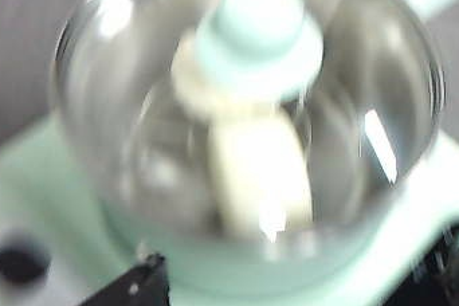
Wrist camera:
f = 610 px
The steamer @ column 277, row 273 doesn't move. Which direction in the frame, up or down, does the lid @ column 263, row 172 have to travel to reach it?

down

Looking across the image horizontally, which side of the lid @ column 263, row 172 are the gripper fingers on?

right

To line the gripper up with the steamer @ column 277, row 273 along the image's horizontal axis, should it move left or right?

left

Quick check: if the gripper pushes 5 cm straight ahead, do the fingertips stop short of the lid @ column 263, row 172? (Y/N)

Y

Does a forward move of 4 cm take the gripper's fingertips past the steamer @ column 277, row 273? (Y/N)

N

